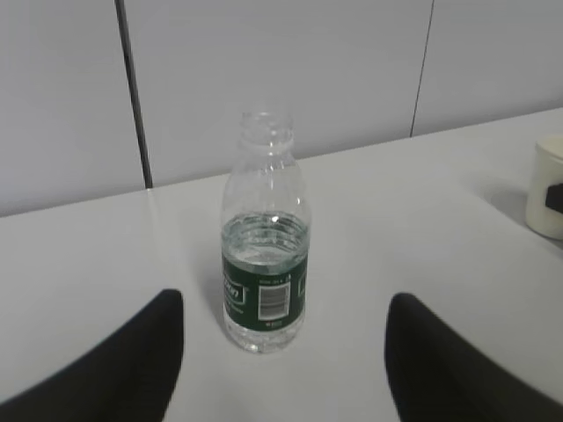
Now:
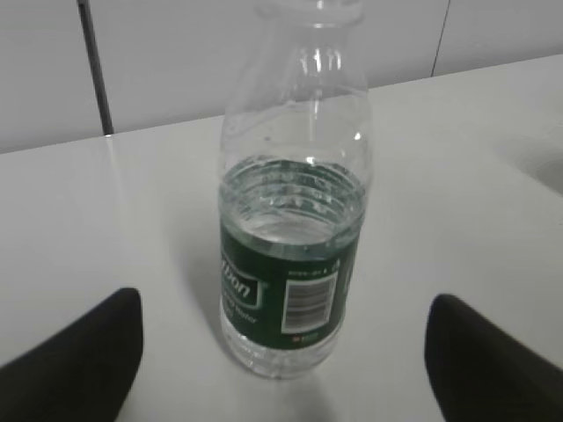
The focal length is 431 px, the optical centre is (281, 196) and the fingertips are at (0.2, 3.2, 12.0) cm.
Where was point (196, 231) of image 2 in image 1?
[206, 255]
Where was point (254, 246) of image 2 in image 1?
[240, 266]
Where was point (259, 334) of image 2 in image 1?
[245, 321]
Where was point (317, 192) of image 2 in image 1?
[276, 234]
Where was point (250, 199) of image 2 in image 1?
[238, 240]
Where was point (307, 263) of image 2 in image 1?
[270, 276]
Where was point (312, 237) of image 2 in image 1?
[273, 260]
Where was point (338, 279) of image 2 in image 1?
[291, 286]
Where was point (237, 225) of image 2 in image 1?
[231, 255]
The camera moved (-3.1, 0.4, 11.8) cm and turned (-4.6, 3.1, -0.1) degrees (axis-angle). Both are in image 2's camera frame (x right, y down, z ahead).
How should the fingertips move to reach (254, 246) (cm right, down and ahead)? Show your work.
In image 1: (240, 266)
Lens distortion: small
Without the rotation = (240, 266) rotated by (4.6, -3.1, 0.1) degrees = (217, 231)
Disparity in x = 217 - 254 = -37 px
Pixels from centre = 217 - 281 = -64 px
Depth = (focal length · move right - pixels from centre · move ahead) / disparity = (431 · (-3.1) - (-64) · 11.8) / (-37) = (-1336.1 - (-755.2)) / (-37) = -580.9 / (-37) = 15.7 cm
Right of the camera = (x - centre x) · depth / focal length = (254 - 281) · 15.7 / 431 = -1.0 cm
Down from the camera = (y - centre y) · depth / focal length = (246 - 196) · 15.7 / 431 = 1.8 cm
Offset = (right, down, depth) - fingertips = (-1.0, 1.8, 15.7) - (0.2, 3.2, 12.0) = (-1.2, -1.4, 3.7) cm
If I closed now, would that point be between the fingertips? no
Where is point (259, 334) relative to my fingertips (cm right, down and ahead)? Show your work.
In image 1: (245, 321)
Lens distortion: small
Without the rotation = (245, 321) rotated by (4.6, -3.1, 0.1) degrees = (222, 285)
Disparity in y = 285 - 334 = -49 px
Pixels from centre = 285 - 196 = 89 px
Depth = (focal length · move down - pixels from centre · move ahead) / disparity = (431 · 0.4 - 89 · 11.8) / (-49) = (172.4 - 1050.2) / (-49) = -877.8 / (-49) = 17.9 cm
Right of the camera = (x - centre x) · depth / focal length = (259 - 281) · 17.9 / 431 = -0.9 cm
Down from the camera = (y - centre y) · depth / focal length = (334 - 196) · 17.9 / 431 = 5.7 cm
Offset = (right, down, depth) - fingertips = (-0.9, 5.7, 17.9) - (0.2, 3.2, 12.0) = (-1.1, 2.5, 5.9) cm
If I closed now, would that point be between the fingertips? no
